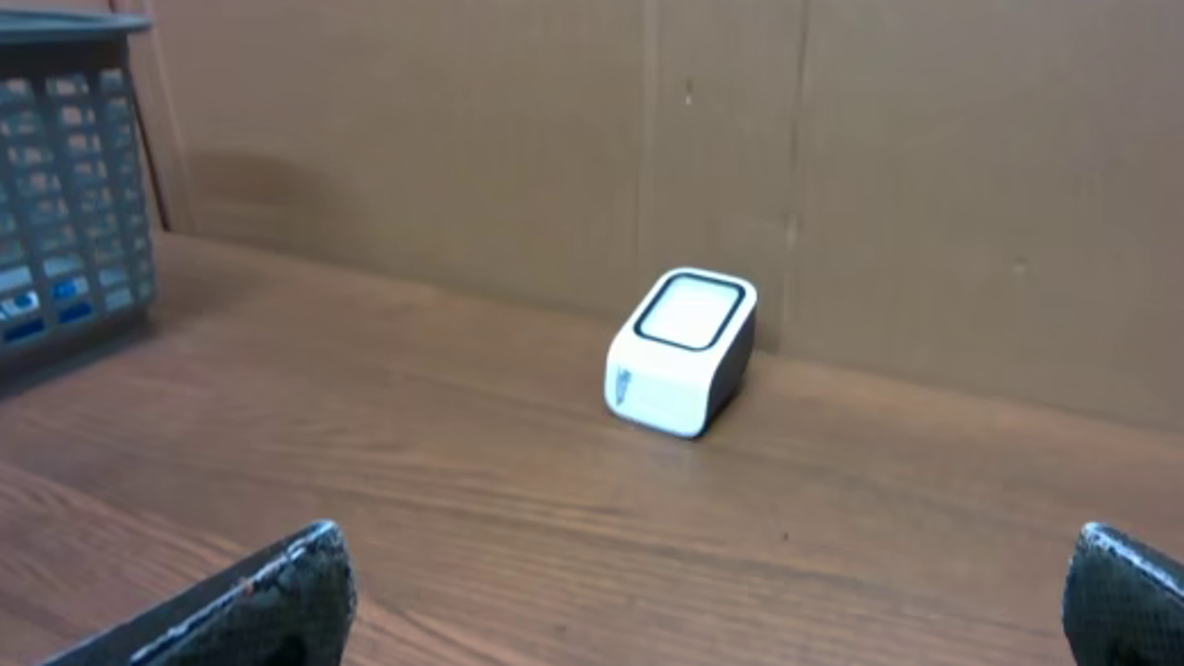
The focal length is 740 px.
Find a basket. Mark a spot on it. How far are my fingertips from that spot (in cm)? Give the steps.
Where the fingertips would meet: at (702, 562), depth ~ 9.5 cm
Basket: at (67, 228), depth ~ 58.6 cm
Forward = object depth - fingertip depth = 58.6 - 9.5 = 49.1 cm
Right of the fingertips ~ -51.2 cm
Down from the fingertips ~ -8.6 cm
Distance = sqrt(forward**2 + right**2 + down**2) = sqrt(49.1**2 + (-51.2)**2 + (-8.6)**2) = 71.5 cm
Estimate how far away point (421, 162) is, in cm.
79.5
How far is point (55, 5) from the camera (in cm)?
87.5
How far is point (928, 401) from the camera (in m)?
0.632
